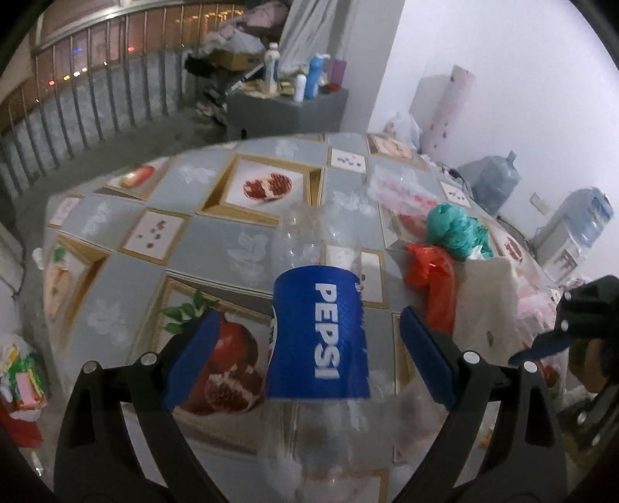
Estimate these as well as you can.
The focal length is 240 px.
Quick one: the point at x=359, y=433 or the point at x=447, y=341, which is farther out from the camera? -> Depth comparison of the point at x=447, y=341 and the point at x=359, y=433: the farther is the point at x=359, y=433.
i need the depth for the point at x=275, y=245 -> Looking through the camera, the point at x=275, y=245 is about 22.7 cm away.
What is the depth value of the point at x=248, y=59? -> From the lens, the point at x=248, y=59 is about 102.7 cm away.
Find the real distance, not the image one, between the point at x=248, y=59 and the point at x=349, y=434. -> Straight-line distance, the point at x=248, y=59 to the point at x=349, y=434: 155.8 cm.
